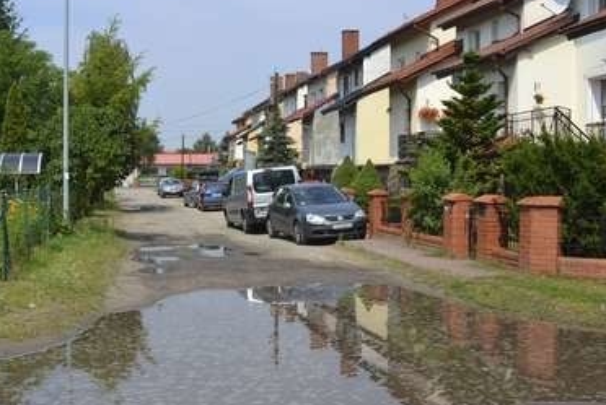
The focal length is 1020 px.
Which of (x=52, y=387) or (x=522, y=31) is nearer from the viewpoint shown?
(x=52, y=387)

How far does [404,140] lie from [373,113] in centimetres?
788

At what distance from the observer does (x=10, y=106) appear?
4963 centimetres

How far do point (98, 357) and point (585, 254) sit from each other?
969 cm

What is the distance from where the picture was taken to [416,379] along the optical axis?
9188 mm

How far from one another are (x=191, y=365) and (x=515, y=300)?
19.9ft

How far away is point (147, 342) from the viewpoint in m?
11.3

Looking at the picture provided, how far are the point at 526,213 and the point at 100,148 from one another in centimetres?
1688

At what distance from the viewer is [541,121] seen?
27047 millimetres

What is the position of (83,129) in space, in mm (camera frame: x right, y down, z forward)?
(-6708, -2252, 30771)

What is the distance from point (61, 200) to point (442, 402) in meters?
22.0

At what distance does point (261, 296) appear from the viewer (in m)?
15.6

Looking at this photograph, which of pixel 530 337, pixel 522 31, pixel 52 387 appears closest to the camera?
pixel 52 387

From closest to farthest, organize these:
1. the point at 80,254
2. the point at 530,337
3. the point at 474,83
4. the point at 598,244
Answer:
the point at 530,337, the point at 598,244, the point at 80,254, the point at 474,83

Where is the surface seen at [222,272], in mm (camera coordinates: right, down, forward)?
(-1527, 1327, 19188)

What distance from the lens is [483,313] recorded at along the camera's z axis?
45.2 ft

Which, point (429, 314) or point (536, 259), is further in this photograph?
point (536, 259)

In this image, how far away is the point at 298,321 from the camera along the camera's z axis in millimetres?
13020

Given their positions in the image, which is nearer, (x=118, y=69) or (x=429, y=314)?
(x=429, y=314)

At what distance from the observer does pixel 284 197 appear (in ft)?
94.2

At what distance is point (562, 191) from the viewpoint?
17505 millimetres

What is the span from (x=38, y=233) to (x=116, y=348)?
38.4ft

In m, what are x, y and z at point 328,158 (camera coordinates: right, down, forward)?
(1.44, -2.54, 59.02)
